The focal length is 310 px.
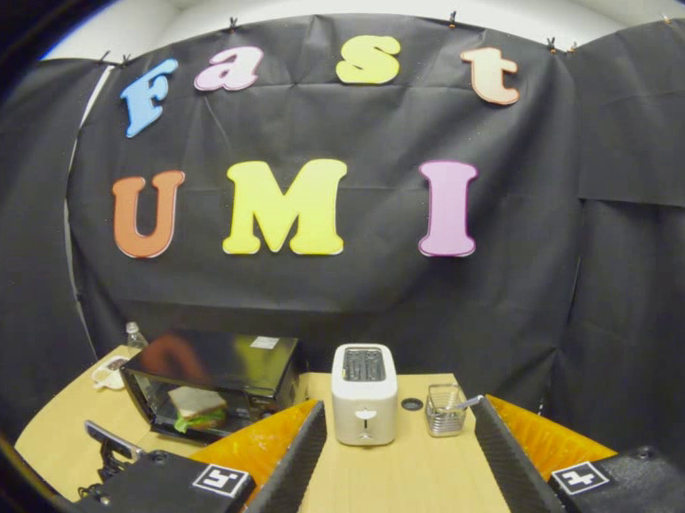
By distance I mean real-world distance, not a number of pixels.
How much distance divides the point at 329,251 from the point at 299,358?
345 mm

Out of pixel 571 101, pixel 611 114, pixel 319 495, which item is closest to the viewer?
pixel 319 495

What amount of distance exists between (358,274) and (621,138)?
0.94 meters

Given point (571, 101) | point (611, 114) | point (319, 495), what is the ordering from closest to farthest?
point (319, 495), point (611, 114), point (571, 101)

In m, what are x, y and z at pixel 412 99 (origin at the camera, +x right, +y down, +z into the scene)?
(0.189, -0.549, 0.799)

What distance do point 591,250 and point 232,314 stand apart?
113.0cm

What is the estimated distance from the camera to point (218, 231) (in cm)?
85.8

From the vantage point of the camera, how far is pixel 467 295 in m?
0.82

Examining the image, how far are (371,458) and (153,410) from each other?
47.3 cm

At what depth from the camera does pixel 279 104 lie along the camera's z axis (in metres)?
0.82

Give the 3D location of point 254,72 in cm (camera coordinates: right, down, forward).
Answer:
(-32.1, -70.1, 81.0)

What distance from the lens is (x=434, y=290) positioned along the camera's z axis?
831 mm

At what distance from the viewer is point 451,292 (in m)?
0.83

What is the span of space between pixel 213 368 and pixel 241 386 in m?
0.09

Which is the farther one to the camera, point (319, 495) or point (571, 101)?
point (571, 101)

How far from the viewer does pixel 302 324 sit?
85.9cm

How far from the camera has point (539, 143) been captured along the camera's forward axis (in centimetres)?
77.6

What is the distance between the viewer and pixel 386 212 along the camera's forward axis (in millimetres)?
828

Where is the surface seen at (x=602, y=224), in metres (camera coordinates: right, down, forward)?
(0.764, -0.136, 0.666)

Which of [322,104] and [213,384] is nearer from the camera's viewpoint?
[213,384]

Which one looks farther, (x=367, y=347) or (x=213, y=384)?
(x=367, y=347)

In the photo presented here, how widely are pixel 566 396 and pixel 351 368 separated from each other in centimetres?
77.1

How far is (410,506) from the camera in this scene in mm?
318
